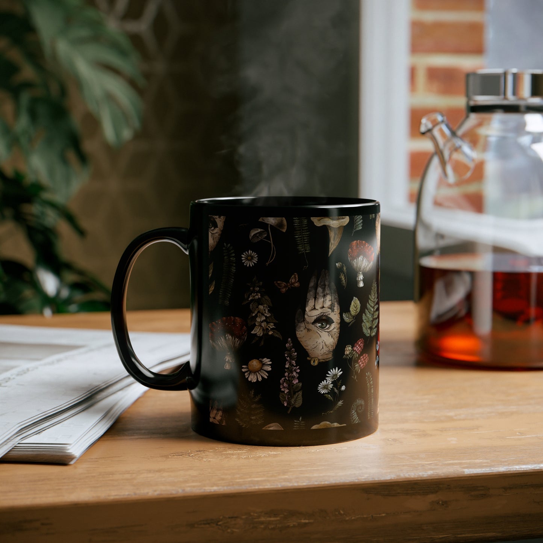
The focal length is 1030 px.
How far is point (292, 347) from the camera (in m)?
0.415
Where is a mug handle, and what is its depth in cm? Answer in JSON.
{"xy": [121, 310], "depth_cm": 44.1}
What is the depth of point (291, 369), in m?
0.415
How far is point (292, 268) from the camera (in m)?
0.414
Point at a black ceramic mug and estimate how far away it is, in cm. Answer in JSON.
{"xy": [274, 318], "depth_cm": 41.5}
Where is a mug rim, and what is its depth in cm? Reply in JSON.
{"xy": [288, 202], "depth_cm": 47.9}
